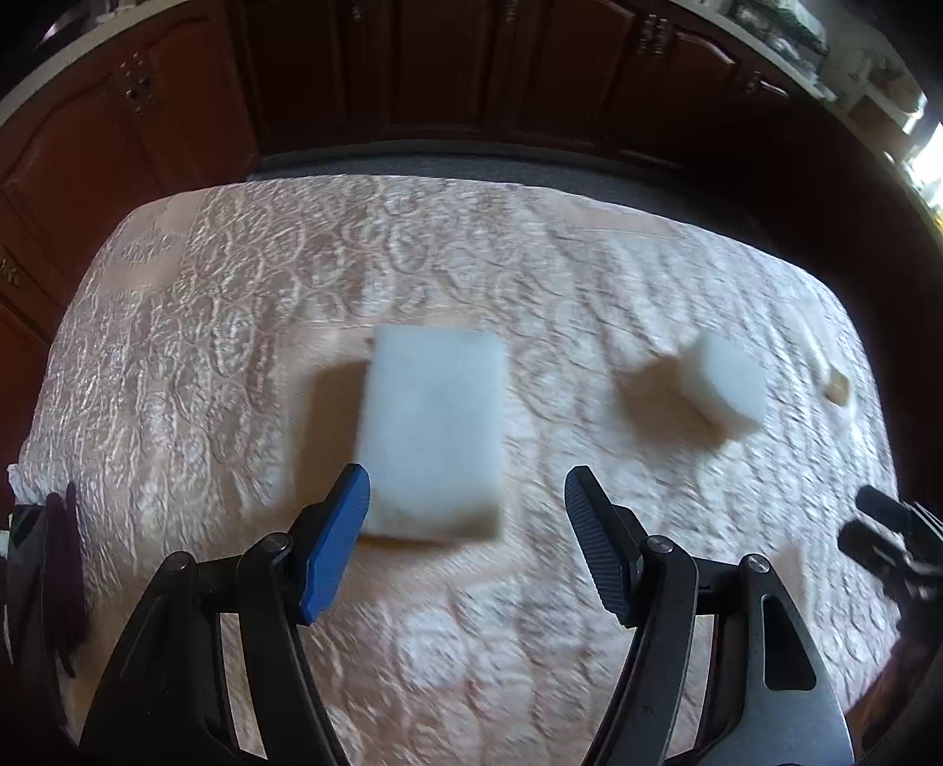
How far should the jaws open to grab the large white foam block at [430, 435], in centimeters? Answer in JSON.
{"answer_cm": 6}

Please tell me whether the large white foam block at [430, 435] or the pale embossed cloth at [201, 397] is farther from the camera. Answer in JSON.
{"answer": "pale embossed cloth"}

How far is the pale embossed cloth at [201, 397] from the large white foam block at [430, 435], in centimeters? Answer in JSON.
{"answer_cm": 13}

